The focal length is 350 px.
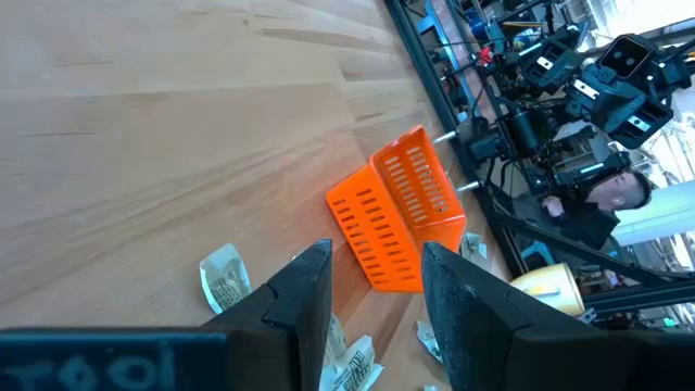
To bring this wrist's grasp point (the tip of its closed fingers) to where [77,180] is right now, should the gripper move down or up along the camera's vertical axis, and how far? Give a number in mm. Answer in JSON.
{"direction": "up", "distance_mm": 27}

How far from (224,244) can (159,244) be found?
0.116ft

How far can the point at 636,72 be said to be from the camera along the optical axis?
46.2 centimetres

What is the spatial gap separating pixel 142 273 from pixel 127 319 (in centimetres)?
2.0

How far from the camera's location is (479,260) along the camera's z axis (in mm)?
554

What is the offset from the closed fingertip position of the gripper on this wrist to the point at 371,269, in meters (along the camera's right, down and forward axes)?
(0.007, 0.036, 0.167)

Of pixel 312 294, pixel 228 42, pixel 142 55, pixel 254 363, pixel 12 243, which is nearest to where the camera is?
pixel 254 363

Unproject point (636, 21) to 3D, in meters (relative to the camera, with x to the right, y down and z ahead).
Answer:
(2.630, -1.633, 3.193)

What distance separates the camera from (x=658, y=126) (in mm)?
443

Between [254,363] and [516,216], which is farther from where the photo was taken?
[516,216]

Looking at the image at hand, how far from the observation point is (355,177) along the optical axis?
0.815 feet

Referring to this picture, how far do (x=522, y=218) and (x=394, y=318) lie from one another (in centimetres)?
50.2

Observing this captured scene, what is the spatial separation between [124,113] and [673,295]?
0.792 m

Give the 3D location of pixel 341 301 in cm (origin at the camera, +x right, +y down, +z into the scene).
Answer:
(-0.6, 7.4, 25.3)

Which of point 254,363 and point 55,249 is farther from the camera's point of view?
point 55,249

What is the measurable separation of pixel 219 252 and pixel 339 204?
110mm

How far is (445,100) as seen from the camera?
2.258 feet

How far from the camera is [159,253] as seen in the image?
0.159 m

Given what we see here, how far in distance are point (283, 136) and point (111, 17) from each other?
122mm

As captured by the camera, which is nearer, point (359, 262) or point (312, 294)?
point (312, 294)

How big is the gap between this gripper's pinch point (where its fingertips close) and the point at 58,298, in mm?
116

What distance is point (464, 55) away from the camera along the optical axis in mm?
1532

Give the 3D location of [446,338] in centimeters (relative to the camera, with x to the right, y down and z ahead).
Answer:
(2.4, 3.4, 8.6)

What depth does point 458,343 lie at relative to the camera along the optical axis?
0.079 m

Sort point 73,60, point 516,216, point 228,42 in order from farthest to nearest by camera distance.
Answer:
1. point 516,216
2. point 228,42
3. point 73,60

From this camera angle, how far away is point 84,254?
0.135m

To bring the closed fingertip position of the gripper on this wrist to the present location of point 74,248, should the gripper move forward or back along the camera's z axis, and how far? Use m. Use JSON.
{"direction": "forward", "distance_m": 0.024}
